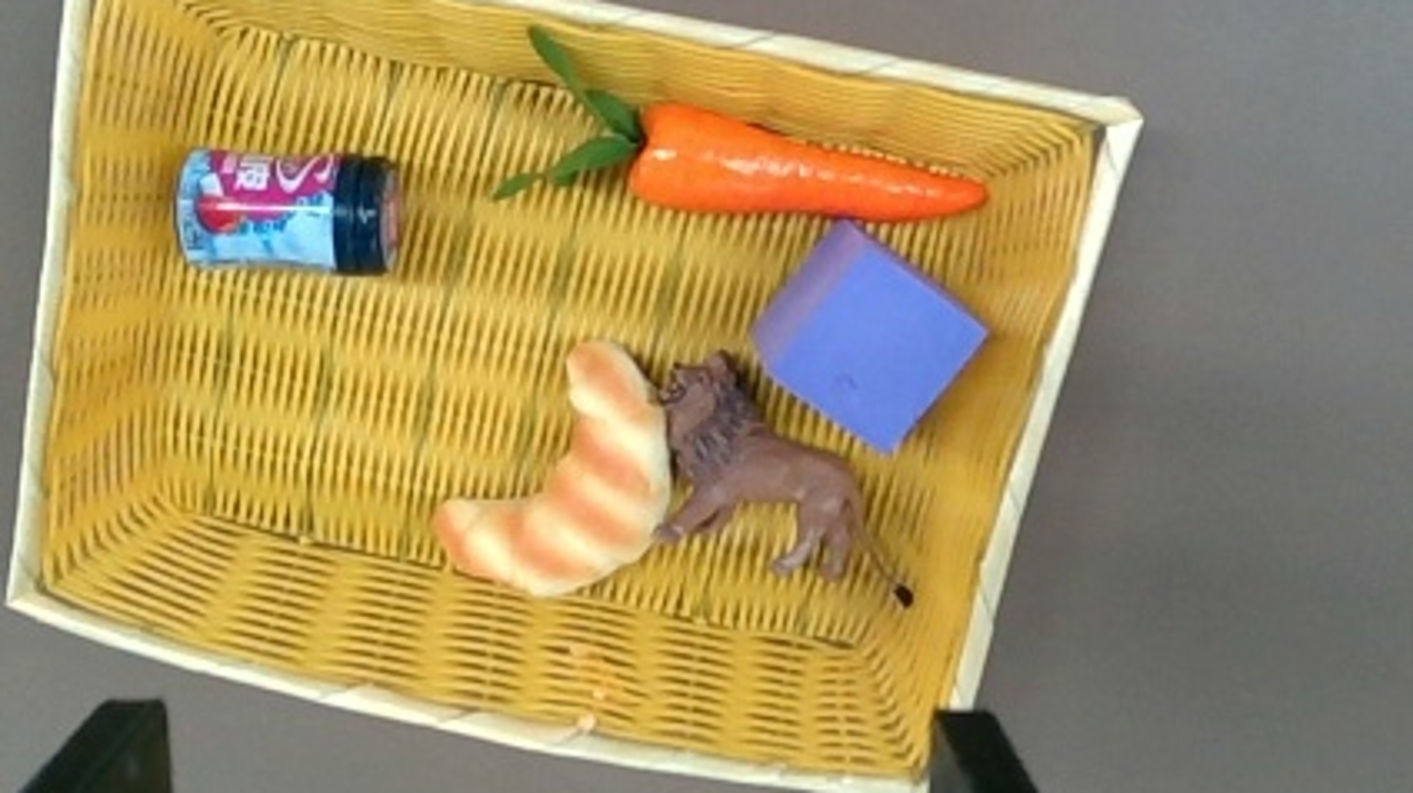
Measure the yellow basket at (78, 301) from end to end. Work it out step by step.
True size ≈ 38.0 cm
Endpoints: (45, 283), (1029, 457)
Size in pixels = √((1029 − 45)² + (457 − 283)²) = 999 px
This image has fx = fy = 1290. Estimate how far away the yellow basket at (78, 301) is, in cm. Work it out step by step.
Distance = focal length × true size ÷ size in pixels = 1290 × 38.0 ÷ 999 = 49.1 cm
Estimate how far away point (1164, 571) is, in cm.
55.8
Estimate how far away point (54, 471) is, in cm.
51.6
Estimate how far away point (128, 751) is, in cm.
13.6
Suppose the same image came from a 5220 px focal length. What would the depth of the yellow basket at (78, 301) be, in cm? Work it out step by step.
Distance = focal length × true size ÷ size in pixels = 5220 × 38.0 ÷ 999 = 198.6 cm
